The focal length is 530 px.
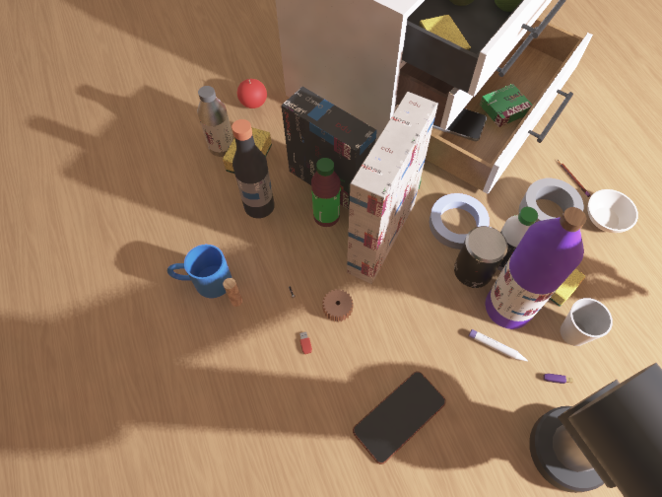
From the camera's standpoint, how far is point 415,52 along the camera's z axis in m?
0.913

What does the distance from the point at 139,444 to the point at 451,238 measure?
0.640 m

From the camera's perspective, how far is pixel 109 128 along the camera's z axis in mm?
1169

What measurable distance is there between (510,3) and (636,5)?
66.7cm

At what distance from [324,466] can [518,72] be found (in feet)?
3.171

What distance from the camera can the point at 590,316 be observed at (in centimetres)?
91.0

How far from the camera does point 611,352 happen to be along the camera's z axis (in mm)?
917

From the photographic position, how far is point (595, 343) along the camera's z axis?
0.925 m

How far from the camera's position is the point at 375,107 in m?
1.050

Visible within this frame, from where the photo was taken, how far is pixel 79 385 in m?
0.904

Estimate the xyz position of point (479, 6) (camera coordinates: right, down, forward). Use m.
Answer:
(0.288, -0.469, 1.012)

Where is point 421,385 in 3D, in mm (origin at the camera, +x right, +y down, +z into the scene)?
(153, 229, 886)

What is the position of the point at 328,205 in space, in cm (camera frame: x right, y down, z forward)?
(-0.3, -7.9, 98.1)

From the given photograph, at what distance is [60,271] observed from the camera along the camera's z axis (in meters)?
1.005

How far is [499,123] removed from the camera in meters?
1.137

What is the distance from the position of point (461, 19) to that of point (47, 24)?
0.987m
